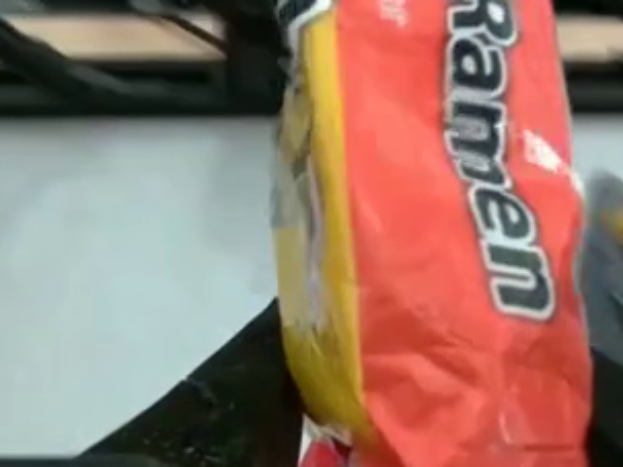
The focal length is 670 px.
### Could you estimate how far the spot at pixel (432,17) is from the camera?
73 mm

### Give the depth of the spot at pixel (535,136) relative to the camera.
71 mm

### what depth is the spot at pixel (95,430) at
317 mm

### Estimate how far from the lens the spot at pixel (362,142) is.
69 mm

### For my depth test, please say which of the spot at pixel (25,208) and the spot at pixel (459,270) is the farther object.
the spot at pixel (25,208)

### Checking: how far is the spot at pixel (348,303) from my camera right now?
67 mm

### Not the pixel distance, the real one: how far is the spot at pixel (535,136) from the spot at pixel (95,430)?
295 mm

### Can you measure the spot at pixel (362,142) to the spot at pixel (459,270)?
16 mm

